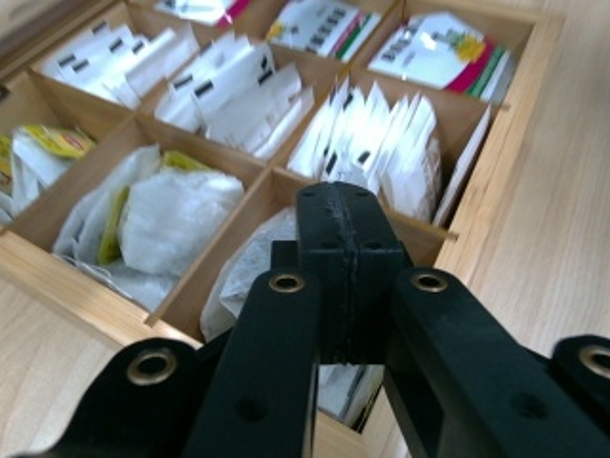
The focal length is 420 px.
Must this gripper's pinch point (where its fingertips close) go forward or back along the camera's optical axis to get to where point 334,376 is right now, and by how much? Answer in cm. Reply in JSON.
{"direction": "forward", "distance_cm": 2.8}

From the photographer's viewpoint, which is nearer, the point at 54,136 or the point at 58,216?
the point at 58,216

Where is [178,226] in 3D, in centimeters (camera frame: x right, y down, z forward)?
(-4.8, -0.1, 15.6)

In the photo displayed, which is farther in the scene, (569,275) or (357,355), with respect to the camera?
(569,275)

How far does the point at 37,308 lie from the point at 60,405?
0.054 metres

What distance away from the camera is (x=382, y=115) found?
0.580ft

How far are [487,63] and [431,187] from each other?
2.95 inches

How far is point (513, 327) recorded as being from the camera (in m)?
0.193

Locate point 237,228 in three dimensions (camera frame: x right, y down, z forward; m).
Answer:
(-0.024, 0.000, 0.149)

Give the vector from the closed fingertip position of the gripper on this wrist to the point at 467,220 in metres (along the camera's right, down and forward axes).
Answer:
(0.050, 0.002, 0.031)

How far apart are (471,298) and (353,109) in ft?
0.379

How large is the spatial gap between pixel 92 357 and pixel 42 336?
3.0cm

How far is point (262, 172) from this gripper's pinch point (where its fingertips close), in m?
0.057

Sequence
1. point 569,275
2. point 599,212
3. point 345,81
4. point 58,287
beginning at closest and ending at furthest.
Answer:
1. point 58,287
2. point 345,81
3. point 569,275
4. point 599,212

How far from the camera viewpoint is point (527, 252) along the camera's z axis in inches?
8.44

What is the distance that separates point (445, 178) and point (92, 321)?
0.161 m

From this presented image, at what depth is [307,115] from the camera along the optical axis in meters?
0.171

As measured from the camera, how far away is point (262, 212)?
15.9 cm

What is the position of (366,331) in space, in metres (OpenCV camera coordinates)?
(0.013, 0.022, 0.088)

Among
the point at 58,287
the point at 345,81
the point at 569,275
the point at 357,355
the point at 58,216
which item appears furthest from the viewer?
the point at 569,275

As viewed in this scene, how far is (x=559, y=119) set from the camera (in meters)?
0.268

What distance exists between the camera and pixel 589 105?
0.273 meters

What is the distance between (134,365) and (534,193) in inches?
9.35

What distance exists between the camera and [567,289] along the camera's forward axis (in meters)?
0.203

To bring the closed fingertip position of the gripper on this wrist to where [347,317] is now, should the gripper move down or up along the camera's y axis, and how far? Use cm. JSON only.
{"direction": "down", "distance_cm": 2.3}

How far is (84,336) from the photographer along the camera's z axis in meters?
0.200

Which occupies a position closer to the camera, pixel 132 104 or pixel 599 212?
pixel 132 104
